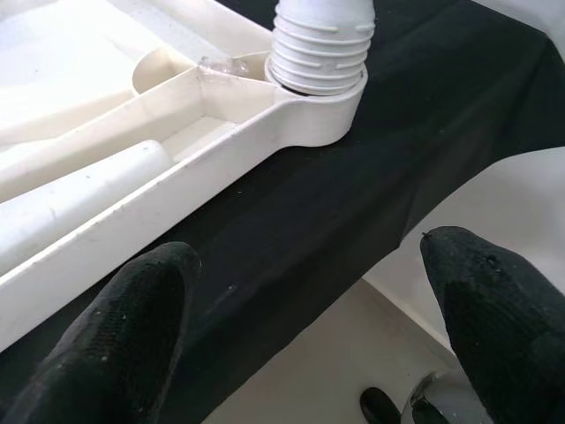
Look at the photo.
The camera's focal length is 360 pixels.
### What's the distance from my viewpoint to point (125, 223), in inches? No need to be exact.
about 7in

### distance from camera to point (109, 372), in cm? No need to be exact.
about 6cm

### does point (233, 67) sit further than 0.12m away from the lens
yes

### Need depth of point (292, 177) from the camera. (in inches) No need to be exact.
about 9in

